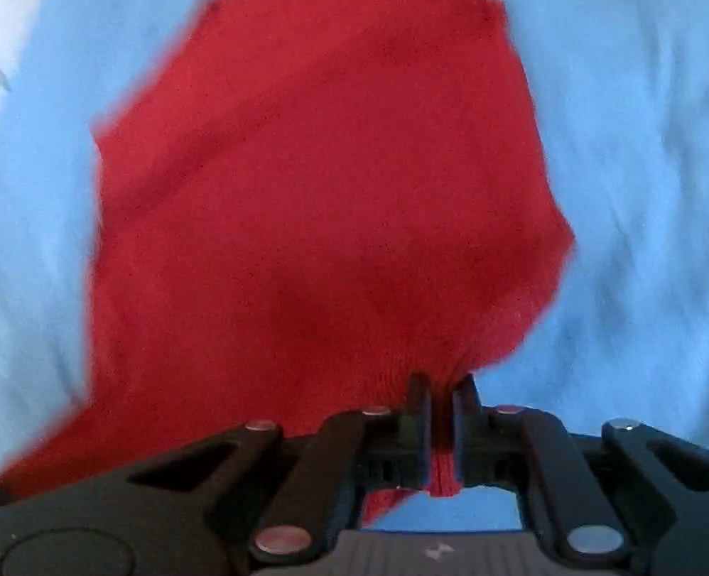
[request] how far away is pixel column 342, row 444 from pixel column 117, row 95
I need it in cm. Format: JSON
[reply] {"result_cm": 70.7}
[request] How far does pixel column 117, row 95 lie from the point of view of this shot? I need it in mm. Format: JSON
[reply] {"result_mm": 643}
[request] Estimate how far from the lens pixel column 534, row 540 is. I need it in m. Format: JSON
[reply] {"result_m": 0.057}
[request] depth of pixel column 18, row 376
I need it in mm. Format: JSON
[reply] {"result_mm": 636}
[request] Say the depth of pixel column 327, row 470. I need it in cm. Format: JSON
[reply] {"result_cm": 7.8}
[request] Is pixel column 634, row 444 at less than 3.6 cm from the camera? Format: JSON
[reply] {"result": false}
